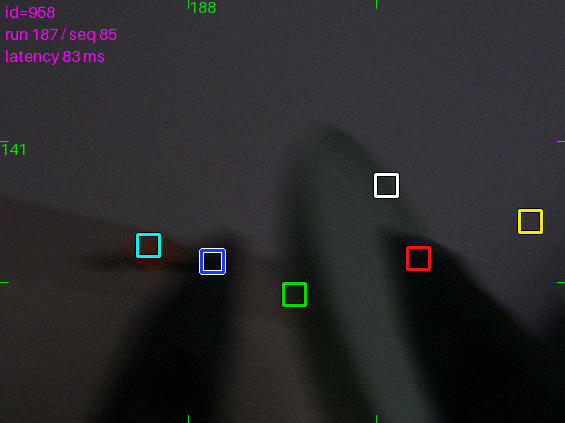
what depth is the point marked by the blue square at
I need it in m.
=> 0.080 meters
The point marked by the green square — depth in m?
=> 0.097 meters
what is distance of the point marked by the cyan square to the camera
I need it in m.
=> 0.515 meters
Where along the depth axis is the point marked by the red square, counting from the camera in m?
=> 0.085 meters
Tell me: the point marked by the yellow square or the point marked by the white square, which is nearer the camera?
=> The point marked by the white square
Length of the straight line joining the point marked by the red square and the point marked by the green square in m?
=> 0.034 meters
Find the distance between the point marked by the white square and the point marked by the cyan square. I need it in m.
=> 0.385 meters
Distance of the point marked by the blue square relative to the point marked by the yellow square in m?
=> 0.969 meters
